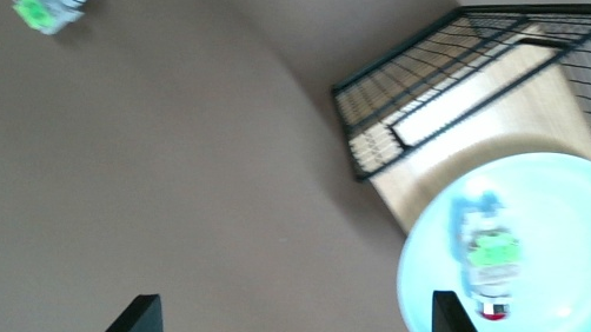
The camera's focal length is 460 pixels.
The sideways correction needed to align the end effector with the plate at (579, 224) is 7.8 in right.
The image puts the plate at (579, 224) at a depth of 13.3 in.
